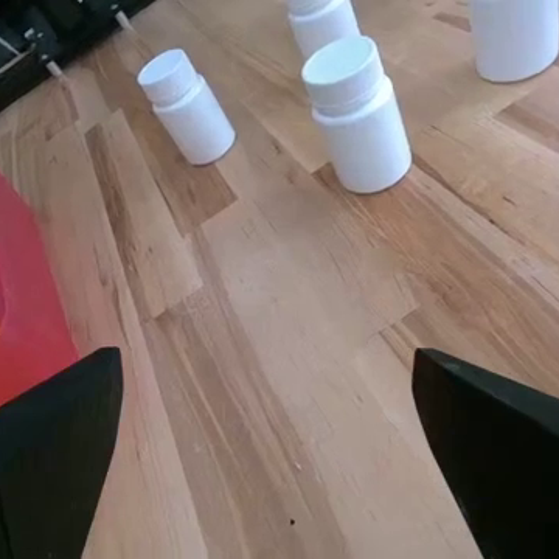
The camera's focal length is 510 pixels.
> Viewing the camera frame through a mirror by mistake, on which side of the gripper would the small cylindrical pill bottle at pixel (348, 84) seem to be, left or right?
Left.
> If the round white cap at pixel (168, 75) is struck on the side facing away from the small cylindrical pill bottle at pixel (348, 84), which way does it get knocked from the camera's view, right or left?
Right.
